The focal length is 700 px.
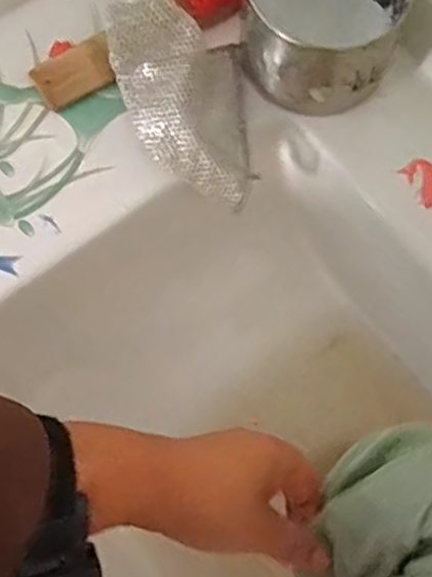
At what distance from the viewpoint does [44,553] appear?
31.4cm

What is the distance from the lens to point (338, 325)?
546 mm

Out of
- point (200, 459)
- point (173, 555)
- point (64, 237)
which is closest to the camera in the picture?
point (200, 459)

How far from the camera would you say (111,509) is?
0.32 m

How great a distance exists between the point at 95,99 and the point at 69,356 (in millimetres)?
175

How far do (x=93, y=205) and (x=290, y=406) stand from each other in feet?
0.73

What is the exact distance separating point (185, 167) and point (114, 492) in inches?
8.46

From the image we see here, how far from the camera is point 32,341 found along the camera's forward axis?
46.0cm

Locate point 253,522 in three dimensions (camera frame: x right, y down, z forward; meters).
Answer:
(0.019, 0.120, 0.355)

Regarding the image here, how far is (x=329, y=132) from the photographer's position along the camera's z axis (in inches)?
20.88

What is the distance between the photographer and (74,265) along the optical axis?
0.45 metres

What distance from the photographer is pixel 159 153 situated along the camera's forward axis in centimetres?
45.1

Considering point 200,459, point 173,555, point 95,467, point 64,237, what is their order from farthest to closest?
point 173,555, point 64,237, point 200,459, point 95,467

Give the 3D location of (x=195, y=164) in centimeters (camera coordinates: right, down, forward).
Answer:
(-1.3, -7.8, 44.7)

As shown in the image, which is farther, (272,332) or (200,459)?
(272,332)

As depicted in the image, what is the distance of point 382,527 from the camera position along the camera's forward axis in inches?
13.16

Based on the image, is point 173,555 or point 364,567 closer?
point 364,567

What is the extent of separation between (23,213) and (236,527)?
0.782ft

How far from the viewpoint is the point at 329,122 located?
0.53 meters

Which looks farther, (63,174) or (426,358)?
(426,358)

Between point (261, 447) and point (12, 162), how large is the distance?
247mm

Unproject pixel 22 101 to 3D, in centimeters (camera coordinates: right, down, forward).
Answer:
(-13.1, -12.6, 48.3)

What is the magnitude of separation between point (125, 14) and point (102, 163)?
92 mm
